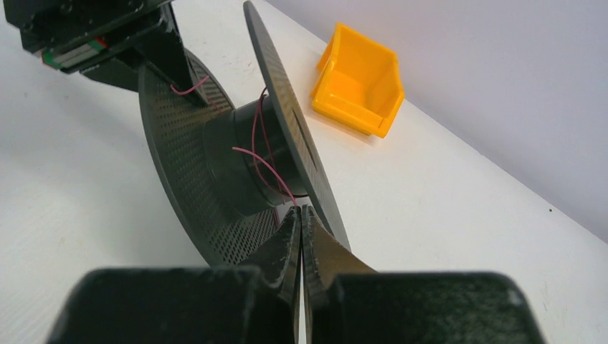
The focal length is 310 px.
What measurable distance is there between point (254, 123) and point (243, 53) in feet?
1.033

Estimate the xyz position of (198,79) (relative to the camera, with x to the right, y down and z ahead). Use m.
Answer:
(-0.076, -0.068, 0.231)

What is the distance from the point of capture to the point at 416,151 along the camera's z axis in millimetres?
524

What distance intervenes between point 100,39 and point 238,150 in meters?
0.097

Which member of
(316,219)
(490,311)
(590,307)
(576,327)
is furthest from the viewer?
(590,307)

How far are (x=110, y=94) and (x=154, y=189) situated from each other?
0.415 ft

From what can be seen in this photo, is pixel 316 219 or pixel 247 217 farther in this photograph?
pixel 247 217

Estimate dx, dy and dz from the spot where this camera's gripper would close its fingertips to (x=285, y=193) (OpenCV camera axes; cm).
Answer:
(-1.0, -0.1, 7.6)

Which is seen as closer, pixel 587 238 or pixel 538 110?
pixel 538 110

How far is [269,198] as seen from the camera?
0.748ft

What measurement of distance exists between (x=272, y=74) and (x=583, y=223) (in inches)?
31.29

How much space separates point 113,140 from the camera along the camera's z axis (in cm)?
29.8

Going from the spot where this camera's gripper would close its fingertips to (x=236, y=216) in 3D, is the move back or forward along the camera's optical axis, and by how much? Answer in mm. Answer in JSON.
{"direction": "forward", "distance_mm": 77}

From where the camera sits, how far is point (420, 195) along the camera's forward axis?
45.3 centimetres

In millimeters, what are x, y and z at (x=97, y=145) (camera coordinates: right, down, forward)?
(-191, -23, 288)

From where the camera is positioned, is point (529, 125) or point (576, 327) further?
point (529, 125)

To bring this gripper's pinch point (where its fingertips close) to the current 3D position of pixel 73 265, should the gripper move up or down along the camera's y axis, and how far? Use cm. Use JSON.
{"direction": "down", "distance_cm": 5.3}

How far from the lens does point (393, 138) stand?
517 mm

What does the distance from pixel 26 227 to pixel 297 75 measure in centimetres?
40.0

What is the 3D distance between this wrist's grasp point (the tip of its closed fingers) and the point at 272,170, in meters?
0.068

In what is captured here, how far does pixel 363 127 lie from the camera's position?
44.8cm

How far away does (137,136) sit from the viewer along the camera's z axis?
0.311 meters

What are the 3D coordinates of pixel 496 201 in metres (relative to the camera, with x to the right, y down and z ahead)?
(0.352, 0.057, 0.541)

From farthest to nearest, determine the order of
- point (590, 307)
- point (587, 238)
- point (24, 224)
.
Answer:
point (587, 238) > point (590, 307) > point (24, 224)

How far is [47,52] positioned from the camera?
139mm

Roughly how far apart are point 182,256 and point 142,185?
0.078m

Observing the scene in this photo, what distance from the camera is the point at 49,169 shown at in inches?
10.10
